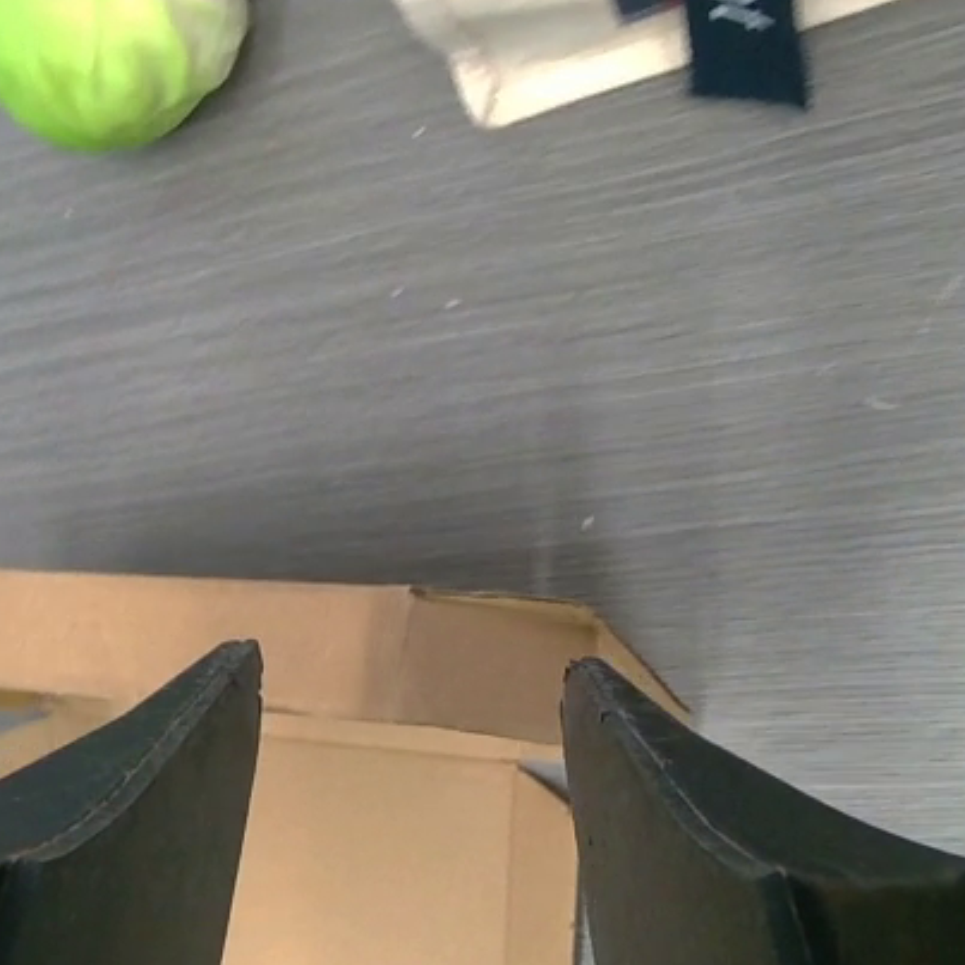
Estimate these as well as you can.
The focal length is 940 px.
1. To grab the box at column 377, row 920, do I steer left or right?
Left.
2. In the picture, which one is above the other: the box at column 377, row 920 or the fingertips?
The fingertips.
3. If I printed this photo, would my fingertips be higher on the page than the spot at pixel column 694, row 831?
Yes.
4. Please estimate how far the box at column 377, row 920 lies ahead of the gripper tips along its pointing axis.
3.3 cm.
